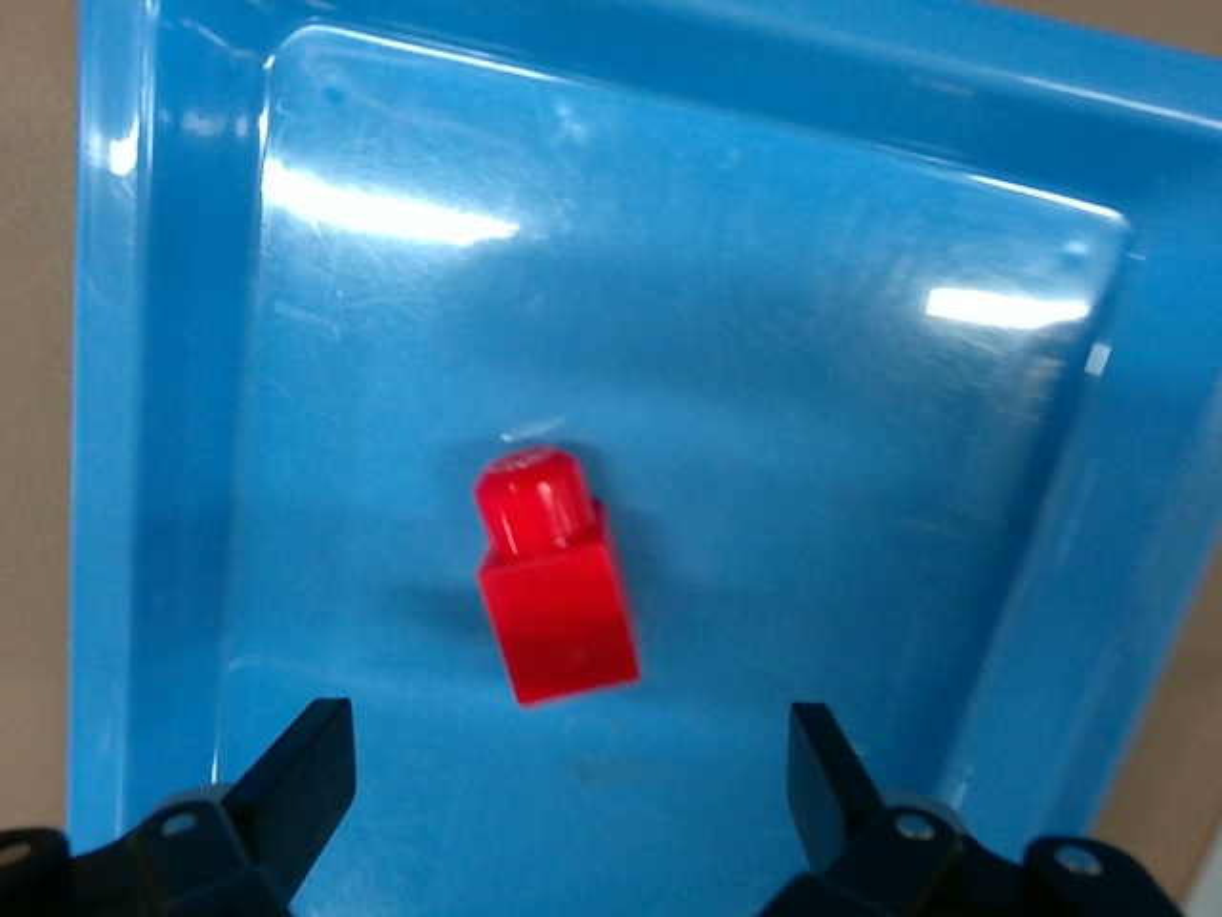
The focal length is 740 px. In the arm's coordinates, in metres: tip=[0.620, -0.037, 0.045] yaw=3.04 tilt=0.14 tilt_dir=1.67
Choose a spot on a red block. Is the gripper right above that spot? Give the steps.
Red block: pixel (550, 597)
Going straight down, the gripper lands at: (572, 708)
Offset right in the image: about -0.004 m
Offset up in the image: about 0.029 m
Image right, in the arm's axes = (cos(yaw), sin(yaw)) = (cos(3.04), sin(3.04)) = (-0.995, 0.101)
Image up, in the arm's axes = (-sin(yaw), cos(yaw)) = (-0.101, -0.995)
Move = offset right * image right + offset up * image up = -0.004 * (-0.995, 0.101) + 0.029 * (-0.101, -0.995) = (0.001, -0.029) m
New position = tip + move = (0.620, -0.037) + (0.001, -0.029) = (0.621, -0.066) m
Distance to move = sqrt(0.001^2 + (-0.029)^2) = 0.029 m
Lined up (within 0.02 m)? 0.029 >= 0.02, so no
